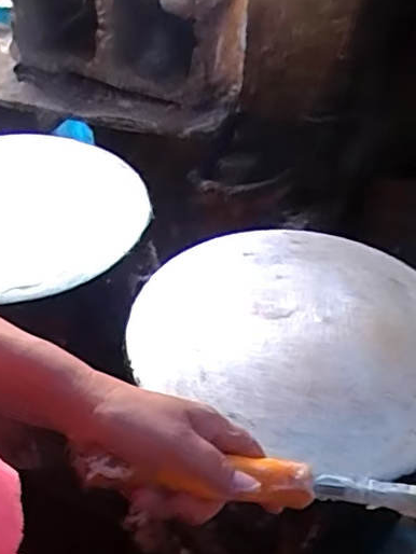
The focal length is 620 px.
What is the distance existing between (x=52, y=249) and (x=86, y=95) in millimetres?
313

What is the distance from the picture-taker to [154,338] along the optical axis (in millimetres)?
681

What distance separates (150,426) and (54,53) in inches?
35.69

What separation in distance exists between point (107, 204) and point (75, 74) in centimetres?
30.5

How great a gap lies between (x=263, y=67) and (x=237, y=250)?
0.425m

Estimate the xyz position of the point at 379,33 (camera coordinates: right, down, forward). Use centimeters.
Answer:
(25.2, -35.7, 98.3)

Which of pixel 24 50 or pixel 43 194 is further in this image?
pixel 24 50

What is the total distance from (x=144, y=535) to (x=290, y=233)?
0.535 metres

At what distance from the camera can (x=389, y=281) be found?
0.779 meters

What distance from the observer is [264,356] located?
26.06 inches

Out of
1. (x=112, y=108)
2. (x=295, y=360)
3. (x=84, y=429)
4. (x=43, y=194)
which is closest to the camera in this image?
(x=84, y=429)

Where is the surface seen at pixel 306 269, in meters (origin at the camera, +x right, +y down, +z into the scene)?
(0.119, -0.006, 0.772)

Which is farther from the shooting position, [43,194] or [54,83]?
[54,83]

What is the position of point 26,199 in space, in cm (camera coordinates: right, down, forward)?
(-28.6, -11.9, 96.8)

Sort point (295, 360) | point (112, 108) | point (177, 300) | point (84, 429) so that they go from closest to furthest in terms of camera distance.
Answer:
point (84, 429) < point (295, 360) < point (177, 300) < point (112, 108)

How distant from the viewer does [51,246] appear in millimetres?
948

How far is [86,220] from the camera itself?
936 millimetres

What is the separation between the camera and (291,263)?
78.5cm

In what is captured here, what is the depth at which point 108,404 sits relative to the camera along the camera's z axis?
36.4 centimetres

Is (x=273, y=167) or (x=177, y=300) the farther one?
(x=273, y=167)

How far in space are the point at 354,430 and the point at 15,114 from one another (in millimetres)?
802

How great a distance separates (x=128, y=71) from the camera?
43.13 inches

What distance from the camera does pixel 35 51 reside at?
1108 mm
